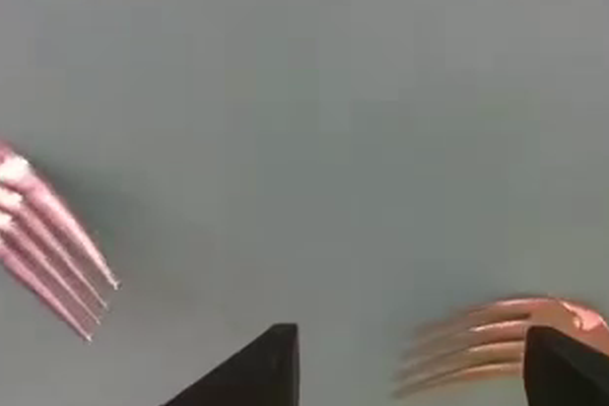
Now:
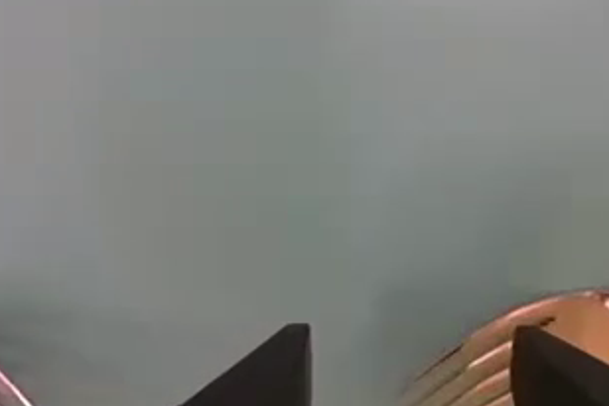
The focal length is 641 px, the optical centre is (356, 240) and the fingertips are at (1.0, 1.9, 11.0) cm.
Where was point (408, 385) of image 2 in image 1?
[410, 334]
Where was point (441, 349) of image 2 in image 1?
[435, 318]
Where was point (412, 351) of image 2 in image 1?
[410, 311]
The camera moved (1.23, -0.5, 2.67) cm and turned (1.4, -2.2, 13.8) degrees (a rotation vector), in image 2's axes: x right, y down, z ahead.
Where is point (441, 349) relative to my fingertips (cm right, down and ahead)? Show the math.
Match in image 1: (435, 318)
Lens distortion: small
With the camera's turn undone = (435, 318) rotated by (-1.4, 2.2, -13.8) degrees = (479, 310)
Shift in y = 310 - 349 = -39 px
Pixels from centre = 310 - 240 = 70 px
Depth = (focal length · move down - pixels from centre · move ahead) / shift = (641 · (-0.5) - 70 · 2.67) / (-39) = (-320.5 - 186.9) / (-39) = -507.4 / (-39) = 13.0 cm
Right of the camera = (x - centre x) · depth / focal length = (441 - 356) · 13.0 / 641 = 1.7 cm
Down from the camera = (y - centre y) · depth / focal length = (349 - 240) · 13.0 / 641 = 2.2 cm
From the fingertips = (right, down, depth) - fingertips = (1.7, 2.2, 13.0) - (1.0, 1.9, 11.0) = (0.7, 0.3, 2.0) cm
Would closing now pinch that exact spot? no
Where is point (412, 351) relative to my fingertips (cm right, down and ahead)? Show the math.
Match in image 1: (410, 311)
Lens distortion: small
With the camera's turn undone = (410, 311) rotated by (-1.4, 2.2, -13.8) degrees = (452, 309)
Shift in y = 309 - 351 = -42 px
Pixels from centre = 309 - 240 = 69 px
Depth = (focal length · move down - pixels from centre · move ahead) / shift = (641 · (-0.5) - 69 · 2.67) / (-42) = (-320.5 - 184.23) / (-42) = -504.73 / (-42) = 12.0 cm
Right of the camera = (x - centre x) · depth / focal length = (412 - 356) · 12.0 / 641 = 1.0 cm
Down from the camera = (y - centre y) · depth / focal length = (351 - 240) · 12.0 / 641 = 2.1 cm
From the fingertips = (right, down, depth) - fingertips = (1.0, 2.1, 12.0) - (1.0, 1.9, 11.0) = (0.0, 0.2, 1.0) cm
Would closing now pinch that exact spot? maybe
